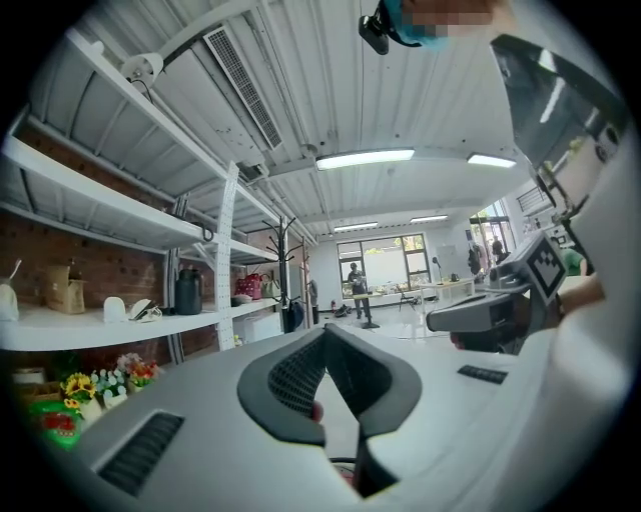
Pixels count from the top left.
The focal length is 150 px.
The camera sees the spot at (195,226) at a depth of 0.576 m.
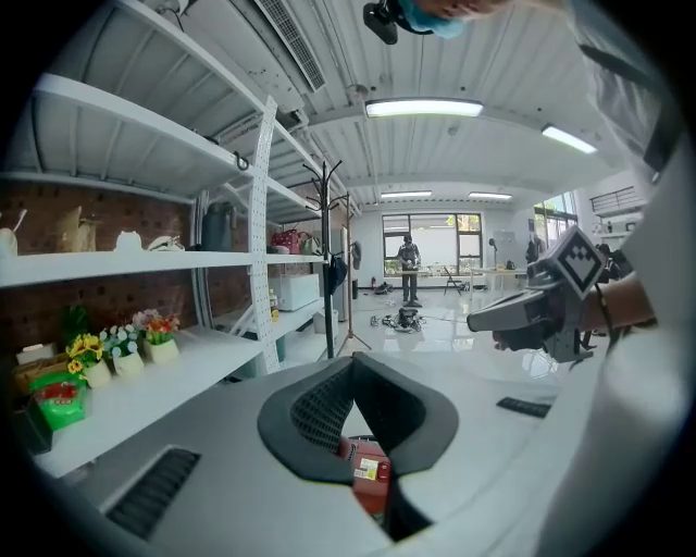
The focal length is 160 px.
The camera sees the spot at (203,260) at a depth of 0.445 m.
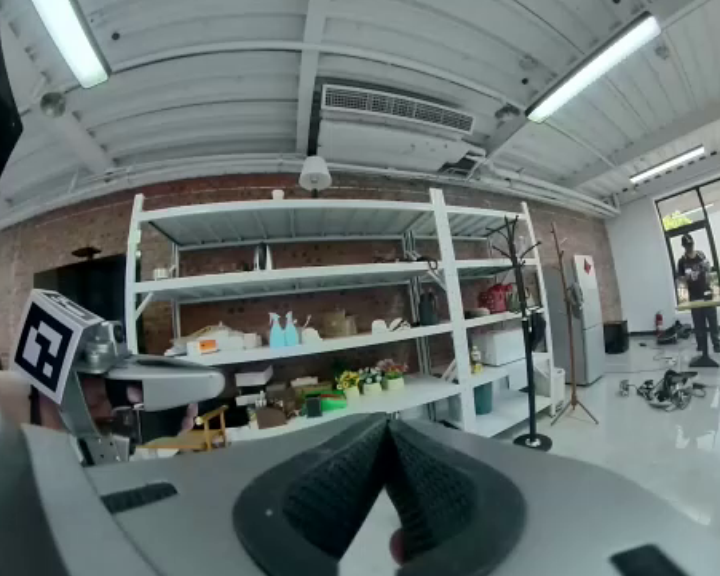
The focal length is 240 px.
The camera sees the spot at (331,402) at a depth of 1.342 m.
